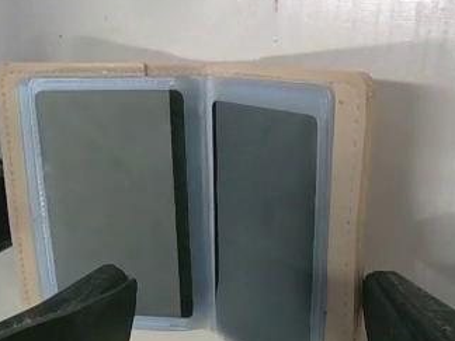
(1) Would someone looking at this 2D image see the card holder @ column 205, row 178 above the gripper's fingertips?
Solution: Yes
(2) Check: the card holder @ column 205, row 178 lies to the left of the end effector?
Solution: Yes
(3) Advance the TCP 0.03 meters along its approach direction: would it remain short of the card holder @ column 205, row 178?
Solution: Yes
